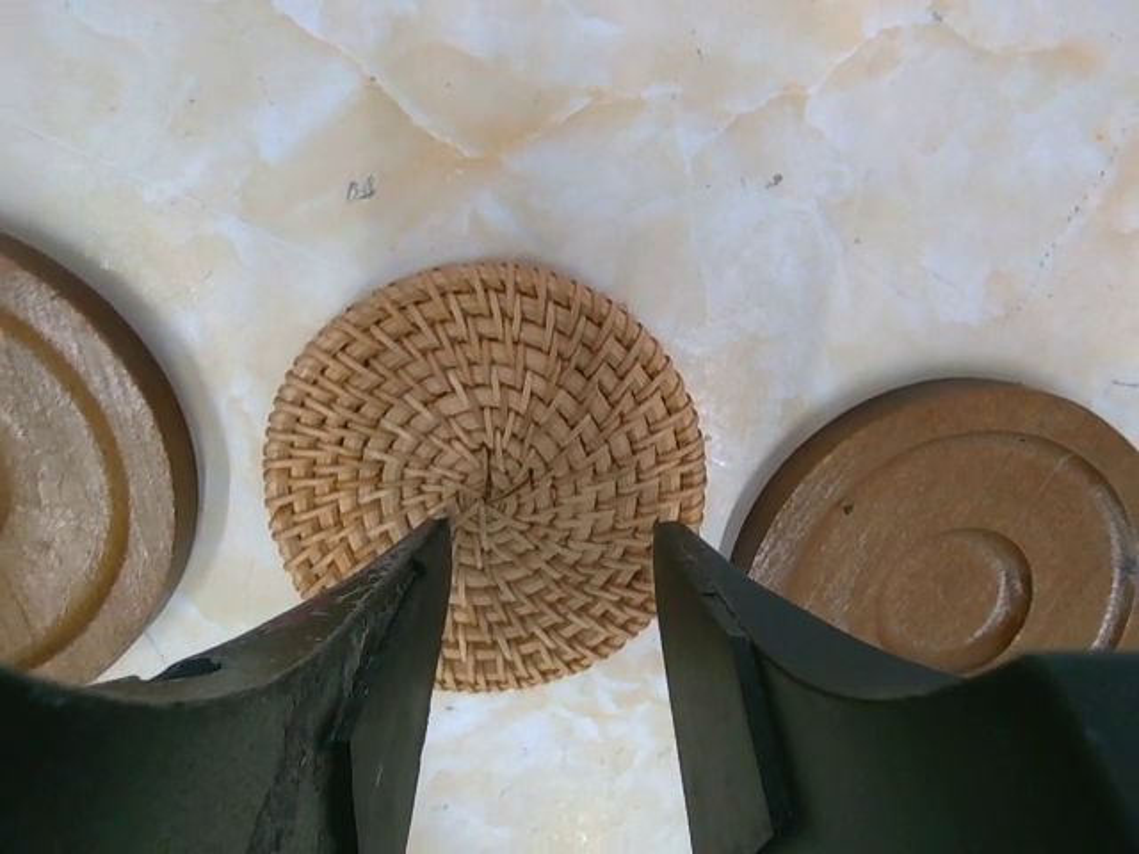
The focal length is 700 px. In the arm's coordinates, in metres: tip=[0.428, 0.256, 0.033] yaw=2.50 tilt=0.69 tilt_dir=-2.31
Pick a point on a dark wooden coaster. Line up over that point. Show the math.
Dark wooden coaster: at (96, 452)
Spot straight below the gripper: (549, 517)
Offset right in the image ≈ -0.091 m
Offset up in the image ≈ 0.017 m
Image right, in the arm's axes = (cos(yaw), sin(yaw)) = (cos(2.50), sin(2.50)) = (-0.801, 0.598)
Image up, in the arm's axes = (-sin(yaw), cos(yaw)) = (-0.598, -0.801)
Move = offset right * image right + offset up * image up = -0.091 * (-0.801, 0.598) + 0.017 * (-0.598, -0.801) = (0.063, -0.068) m
New position = tip + move = (0.428, 0.256) + (0.063, -0.068) = (0.491, 0.188) m
Distance to move = sqrt(0.063^2 + (-0.068)^2) = 0.093 m
Lined up before the move (within 0.02 m)? 0.093 >= 0.02, so no
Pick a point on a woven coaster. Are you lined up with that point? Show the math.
Woven coaster: at (492, 395)
Spot straight below the gripper: (549, 517)
Offset right in the image ≈ -0.012 m
Offset up in the image ≈ 0.027 m
Image right, in the arm's axes = (cos(yaw), sin(yaw)) = (cos(2.50), sin(2.50)) = (-0.801, 0.598)
Image up, in the arm's axes = (-sin(yaw), cos(yaw)) = (-0.598, -0.801)
Move = offset right * image right + offset up * image up = -0.012 * (-0.801, 0.598) + 0.027 * (-0.598, -0.801) = (-0.007, -0.029) m
New position = tip + move = (0.428, 0.256) + (-0.007, -0.029) = (0.421, 0.227) m
Distance to move = sqrt((-0.007)^2 + (-0.029)^2) = 0.030 m
Lined up (within 0.02 m)? 0.030 >= 0.02, so no
